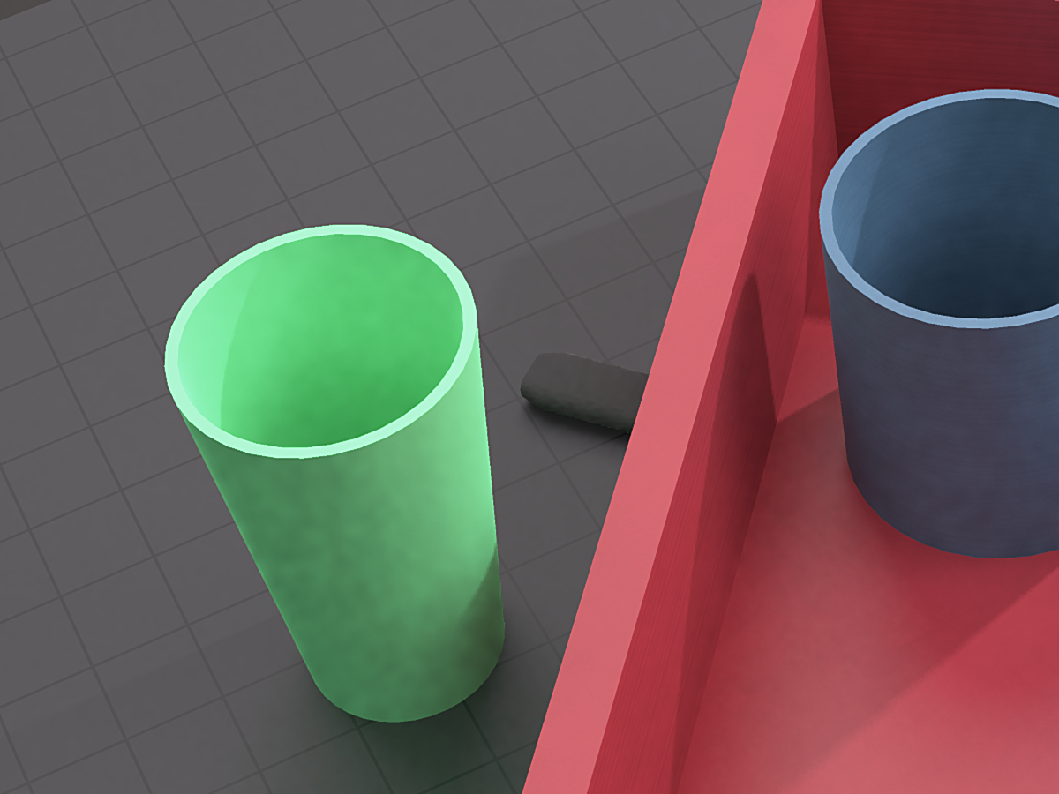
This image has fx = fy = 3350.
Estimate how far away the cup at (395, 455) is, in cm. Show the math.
Physical size ≈ 6.5 cm
Endpoints: (240, 532), (485, 411)
Size in pixels = sqrt((485 - 240)^2 + (532 - 411)^2) = 273 px
Depth = focal length * physical size / size in pixels = 3350 * 6.5 / 273 = 79.8 cm
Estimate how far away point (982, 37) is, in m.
0.873
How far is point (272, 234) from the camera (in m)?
0.950
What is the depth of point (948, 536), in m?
0.829
